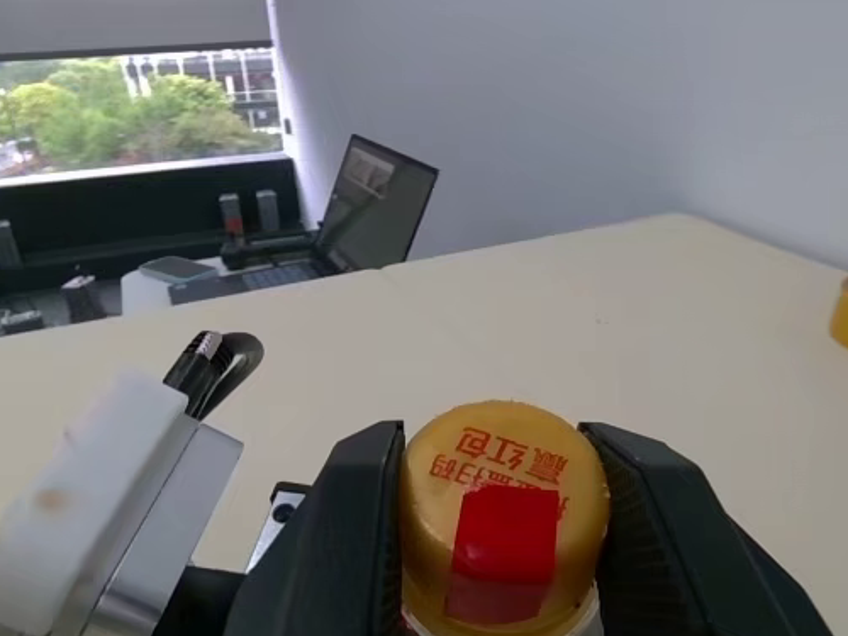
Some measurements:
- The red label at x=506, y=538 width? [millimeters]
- 11 millimeters
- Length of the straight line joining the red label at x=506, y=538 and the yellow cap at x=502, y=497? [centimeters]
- 0.5 centimeters
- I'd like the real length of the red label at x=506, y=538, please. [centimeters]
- 1.7 centimeters
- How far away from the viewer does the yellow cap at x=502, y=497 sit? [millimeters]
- 80 millimeters
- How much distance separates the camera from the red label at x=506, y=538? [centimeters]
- 7.6 centimeters
